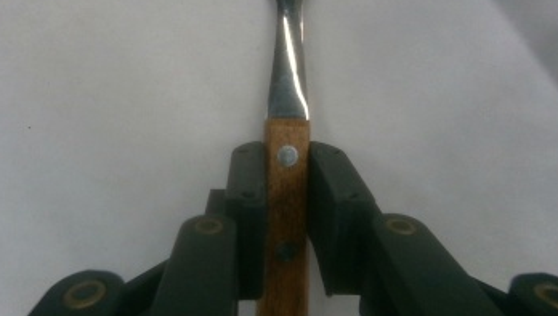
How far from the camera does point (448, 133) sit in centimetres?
11.7

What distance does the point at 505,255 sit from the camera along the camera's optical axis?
0.117 m

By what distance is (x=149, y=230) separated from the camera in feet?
0.365

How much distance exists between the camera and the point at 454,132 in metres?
0.117

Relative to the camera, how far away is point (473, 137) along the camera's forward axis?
0.385 feet

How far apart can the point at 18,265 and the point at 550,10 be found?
19.4 centimetres

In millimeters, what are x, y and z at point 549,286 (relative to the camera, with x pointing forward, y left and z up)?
(60, -43, -21)

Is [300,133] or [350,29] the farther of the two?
[350,29]

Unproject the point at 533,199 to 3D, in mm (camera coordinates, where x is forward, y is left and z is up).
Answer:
(118, -82, -13)

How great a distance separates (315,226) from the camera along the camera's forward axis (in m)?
0.082

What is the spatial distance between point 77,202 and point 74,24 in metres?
0.059

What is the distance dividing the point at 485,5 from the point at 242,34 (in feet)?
0.265

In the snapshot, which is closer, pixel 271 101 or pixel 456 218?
pixel 271 101

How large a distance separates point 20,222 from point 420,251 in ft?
0.390

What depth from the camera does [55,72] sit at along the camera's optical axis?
4.31 inches

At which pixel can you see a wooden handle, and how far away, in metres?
[286,194], 0.085 metres

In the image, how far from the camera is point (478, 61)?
11.8cm
